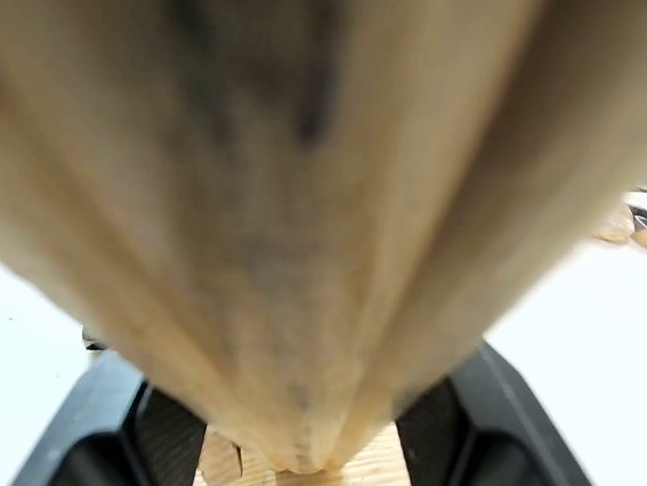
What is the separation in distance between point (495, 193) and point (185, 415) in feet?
0.23

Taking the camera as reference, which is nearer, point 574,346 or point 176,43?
point 176,43

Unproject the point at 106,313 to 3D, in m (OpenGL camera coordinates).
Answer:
(-0.032, -0.010, -0.050)

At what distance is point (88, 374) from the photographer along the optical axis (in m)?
0.06

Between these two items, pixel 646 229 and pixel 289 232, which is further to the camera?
pixel 646 229

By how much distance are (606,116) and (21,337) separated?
32.7 cm

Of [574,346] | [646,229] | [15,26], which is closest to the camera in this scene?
[15,26]

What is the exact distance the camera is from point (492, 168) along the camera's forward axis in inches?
1.66

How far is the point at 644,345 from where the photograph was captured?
1.160 feet

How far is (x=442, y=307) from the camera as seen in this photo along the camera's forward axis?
0.177 ft

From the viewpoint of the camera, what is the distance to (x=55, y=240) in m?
0.04

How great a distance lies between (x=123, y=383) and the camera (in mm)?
58

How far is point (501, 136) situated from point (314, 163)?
0.02 metres

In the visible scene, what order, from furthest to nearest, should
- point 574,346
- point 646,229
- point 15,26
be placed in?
point 646,229 > point 574,346 > point 15,26

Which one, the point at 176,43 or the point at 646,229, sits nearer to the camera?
the point at 176,43

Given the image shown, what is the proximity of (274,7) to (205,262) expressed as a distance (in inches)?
1.19

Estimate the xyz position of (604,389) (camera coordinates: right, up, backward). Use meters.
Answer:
(0.233, -0.122, -0.293)

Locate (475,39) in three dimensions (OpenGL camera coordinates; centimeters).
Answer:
(1.5, 2.0, -3.5)

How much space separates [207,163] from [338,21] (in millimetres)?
19

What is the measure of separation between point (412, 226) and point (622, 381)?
0.38 meters

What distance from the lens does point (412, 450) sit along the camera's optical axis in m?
0.07

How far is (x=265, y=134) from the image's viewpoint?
3.7cm

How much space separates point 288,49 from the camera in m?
0.03
